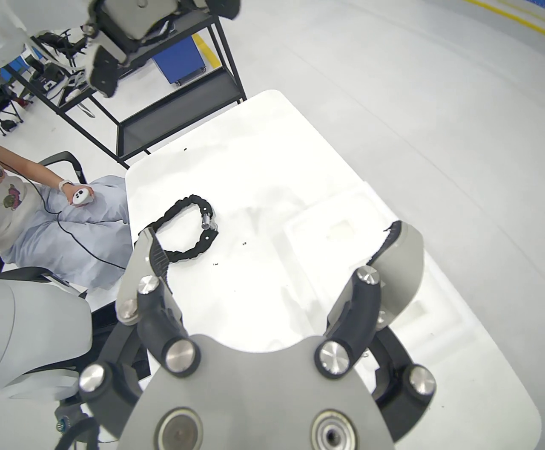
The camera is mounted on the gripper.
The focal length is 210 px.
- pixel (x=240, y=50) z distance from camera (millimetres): 2007
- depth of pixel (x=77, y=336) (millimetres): 438
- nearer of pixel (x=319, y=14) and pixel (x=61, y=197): pixel (x=61, y=197)
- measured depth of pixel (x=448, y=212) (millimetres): 936
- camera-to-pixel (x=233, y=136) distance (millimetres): 626
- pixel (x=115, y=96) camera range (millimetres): 2190
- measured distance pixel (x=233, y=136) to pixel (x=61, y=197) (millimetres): 751
